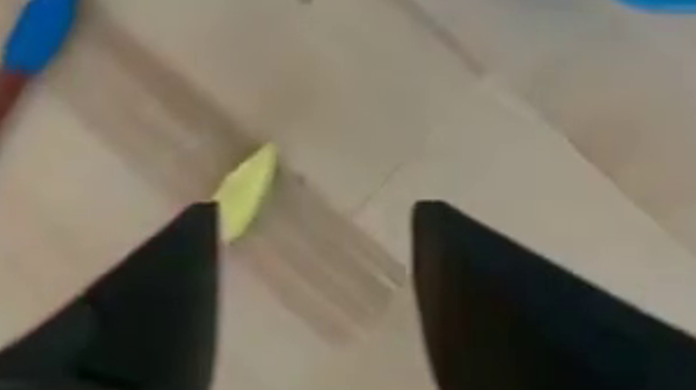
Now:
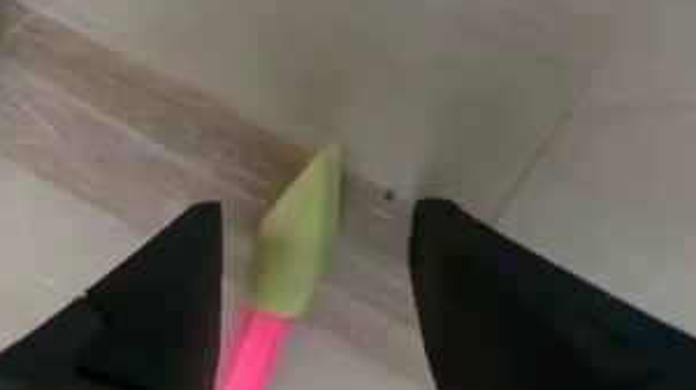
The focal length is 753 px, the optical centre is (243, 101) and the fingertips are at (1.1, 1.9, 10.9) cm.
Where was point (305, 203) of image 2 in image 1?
[259, 165]
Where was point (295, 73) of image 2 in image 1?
[262, 94]
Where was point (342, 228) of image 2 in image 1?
[272, 192]
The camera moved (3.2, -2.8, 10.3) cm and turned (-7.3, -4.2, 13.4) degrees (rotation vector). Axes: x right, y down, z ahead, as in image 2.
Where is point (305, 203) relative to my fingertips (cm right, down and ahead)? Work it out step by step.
Same point in image 1: (259, 165)
Lens distortion: small
Without the rotation = (259, 165) rotated by (7.3, 4.2, -13.4) degrees = (317, 58)
Disparity in y = 58 - 203 = -145 px
Pixels from centre = 58 - 101 = -43 px
Depth = (focal length · move down - pixels from centre · move ahead) / disparity = (753 · (-2.8) - (-43) · 10.3) / (-145) = (-2108.4 - (-442.9)) / (-145) = -1665.5 / (-145) = 11.5 cm
Right of the camera = (x - centre x) · depth / focal length = (305 - 243) · 11.5 / 753 = 0.9 cm
Down from the camera = (y - centre y) · depth / focal length = (203 - 101) · 11.5 / 753 = 1.6 cm
Offset = (right, down, depth) - fingertips = (0.9, 1.6, 11.5) - (1.1, 1.9, 10.9) = (-0.2, -0.3, 0.6) cm
Between the fingers? maybe
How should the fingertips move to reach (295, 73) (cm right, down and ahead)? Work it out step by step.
Same point in image 1: (262, 94)
Lens distortion: small
Without the rotation = (262, 94) rotated by (7.3, 4.2, -13.4) degrees = (304, -13)
Disparity in y = -13 - 73 = -86 px
Pixels from centre = -13 - 101 = -114 px
Depth = (focal length · move down - pixels from centre · move ahead) / disparity = (753 · (-2.8) - (-114) · 10.3) / (-86) = (-2108.4 - (-1174.2)) / (-86) = -934.2 / (-86) = 10.9 cm
Right of the camera = (x - centre x) · depth / focal length = (295 - 243) · 10.9 / 753 = 0.8 cm
Down from the camera = (y - centre y) · depth / focal length = (73 - 101) · 10.9 / 753 = -0.4 cm
Offset = (right, down, depth) - fingertips = (0.8, -0.4, 10.9) - (1.1, 1.9, 10.9) = (-0.3, -2.3, 0.0) cm
Between the fingers? no
